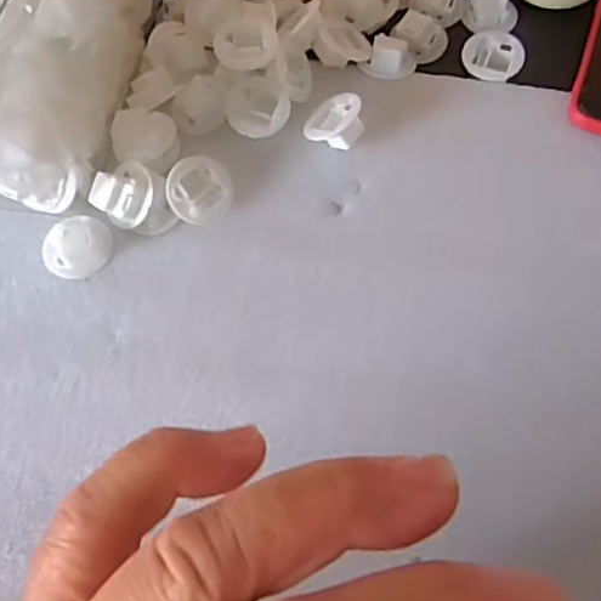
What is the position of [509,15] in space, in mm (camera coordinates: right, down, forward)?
(125, -171, 400)

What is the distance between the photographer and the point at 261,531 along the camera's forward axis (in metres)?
0.114

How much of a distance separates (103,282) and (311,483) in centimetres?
24.2

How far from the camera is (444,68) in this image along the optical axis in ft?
1.259

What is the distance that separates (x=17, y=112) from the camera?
0.285m

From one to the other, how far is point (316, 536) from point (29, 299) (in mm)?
259

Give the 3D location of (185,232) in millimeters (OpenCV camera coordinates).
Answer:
(-58, -34, 345)

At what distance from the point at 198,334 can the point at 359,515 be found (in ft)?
0.709

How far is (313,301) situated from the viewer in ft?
1.079

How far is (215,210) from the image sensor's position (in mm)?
345

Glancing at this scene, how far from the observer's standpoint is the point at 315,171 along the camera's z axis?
1.176 feet

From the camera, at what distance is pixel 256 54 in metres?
0.350

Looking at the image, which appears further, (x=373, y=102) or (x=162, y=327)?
(x=373, y=102)

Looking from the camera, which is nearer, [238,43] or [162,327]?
[162,327]

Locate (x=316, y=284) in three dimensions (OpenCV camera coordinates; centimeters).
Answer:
(0.8, -0.8, 33.2)

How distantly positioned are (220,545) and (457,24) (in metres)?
0.371

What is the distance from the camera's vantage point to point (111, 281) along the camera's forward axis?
337 mm

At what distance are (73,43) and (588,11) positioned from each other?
0.967ft

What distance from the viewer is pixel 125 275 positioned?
0.338 m

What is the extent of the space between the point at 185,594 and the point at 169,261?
24.3 cm

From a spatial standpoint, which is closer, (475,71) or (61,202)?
(61,202)
